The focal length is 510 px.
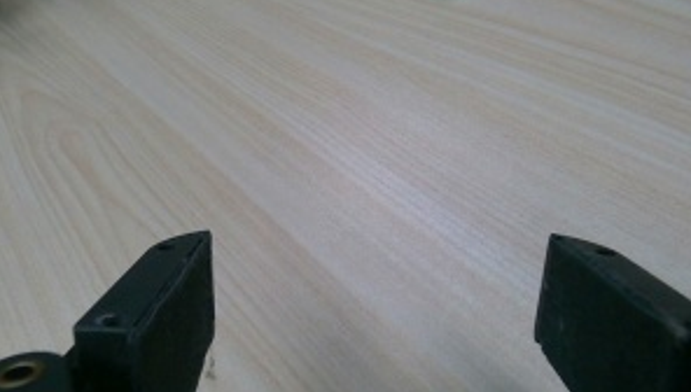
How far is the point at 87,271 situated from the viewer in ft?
0.565

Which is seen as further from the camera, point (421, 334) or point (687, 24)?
point (687, 24)

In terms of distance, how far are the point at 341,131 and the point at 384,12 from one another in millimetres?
69

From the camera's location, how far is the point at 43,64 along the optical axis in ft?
0.870

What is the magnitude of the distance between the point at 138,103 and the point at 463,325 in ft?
0.560

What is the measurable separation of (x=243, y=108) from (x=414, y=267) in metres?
0.102

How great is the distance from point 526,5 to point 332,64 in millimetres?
78

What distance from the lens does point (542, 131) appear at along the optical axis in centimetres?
16.5

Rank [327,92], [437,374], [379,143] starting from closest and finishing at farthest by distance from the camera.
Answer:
[437,374]
[379,143]
[327,92]

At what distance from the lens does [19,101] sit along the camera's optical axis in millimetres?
249

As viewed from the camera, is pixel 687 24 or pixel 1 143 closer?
pixel 687 24

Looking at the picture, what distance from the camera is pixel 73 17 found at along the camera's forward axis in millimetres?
290

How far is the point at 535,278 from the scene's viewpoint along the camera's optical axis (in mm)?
136

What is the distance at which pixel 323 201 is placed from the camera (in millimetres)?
167

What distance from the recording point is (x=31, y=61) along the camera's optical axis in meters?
0.271

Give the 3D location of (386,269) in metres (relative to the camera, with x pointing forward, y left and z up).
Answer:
(0.147, -0.012, -0.021)

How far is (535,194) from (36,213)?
185mm

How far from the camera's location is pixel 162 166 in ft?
0.642

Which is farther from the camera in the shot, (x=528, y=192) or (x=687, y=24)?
(x=687, y=24)

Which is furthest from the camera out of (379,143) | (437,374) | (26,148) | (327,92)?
(26,148)

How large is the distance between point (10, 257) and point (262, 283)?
10.6 centimetres

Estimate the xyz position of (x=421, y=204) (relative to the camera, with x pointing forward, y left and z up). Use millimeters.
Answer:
(158, -23, -3)

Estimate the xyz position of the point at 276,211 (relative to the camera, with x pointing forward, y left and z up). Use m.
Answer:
(0.169, 0.023, -0.005)
